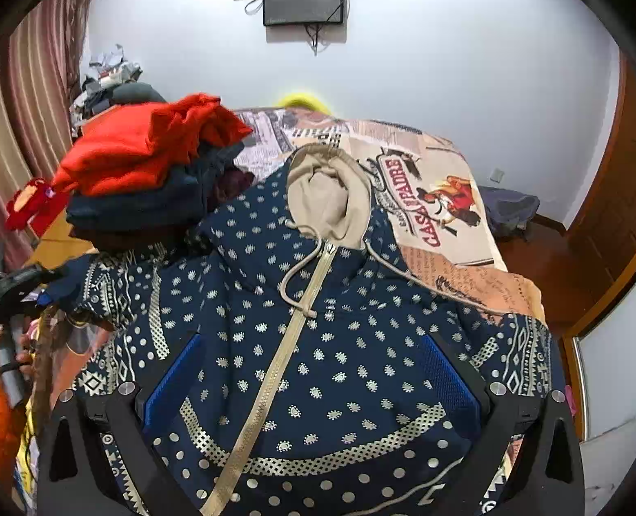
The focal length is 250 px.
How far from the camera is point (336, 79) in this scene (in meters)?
1.075

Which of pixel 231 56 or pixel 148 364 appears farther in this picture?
pixel 231 56

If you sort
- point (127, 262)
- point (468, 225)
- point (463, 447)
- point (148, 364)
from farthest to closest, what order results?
1. point (468, 225)
2. point (127, 262)
3. point (148, 364)
4. point (463, 447)

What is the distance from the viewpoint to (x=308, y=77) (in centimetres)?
108.7

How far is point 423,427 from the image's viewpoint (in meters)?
0.153

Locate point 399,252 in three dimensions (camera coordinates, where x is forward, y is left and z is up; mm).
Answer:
(337, -113, 7)

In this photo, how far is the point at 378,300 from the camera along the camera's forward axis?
279 mm

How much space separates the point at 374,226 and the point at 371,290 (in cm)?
9.4

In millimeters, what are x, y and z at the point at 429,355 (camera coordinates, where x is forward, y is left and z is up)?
(98, -50, -43)

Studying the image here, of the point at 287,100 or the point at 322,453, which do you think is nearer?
the point at 322,453

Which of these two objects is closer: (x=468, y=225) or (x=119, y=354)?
(x=119, y=354)

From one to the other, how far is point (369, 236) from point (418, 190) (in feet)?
0.894

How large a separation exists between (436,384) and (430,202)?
18.34 inches

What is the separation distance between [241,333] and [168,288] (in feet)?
0.372

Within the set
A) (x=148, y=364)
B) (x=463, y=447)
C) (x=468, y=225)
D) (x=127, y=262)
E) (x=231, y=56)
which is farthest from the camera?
(x=231, y=56)

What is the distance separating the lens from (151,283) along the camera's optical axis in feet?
0.893

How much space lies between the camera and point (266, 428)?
16.5cm

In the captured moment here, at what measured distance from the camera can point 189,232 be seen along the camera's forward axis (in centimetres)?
29.6

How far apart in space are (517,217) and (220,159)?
1.470 m

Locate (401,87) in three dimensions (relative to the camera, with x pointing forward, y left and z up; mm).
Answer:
(1037, -439, 890)

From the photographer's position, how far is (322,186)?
14.45 inches

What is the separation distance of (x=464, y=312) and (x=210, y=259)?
305 millimetres

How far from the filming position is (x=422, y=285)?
0.930 feet
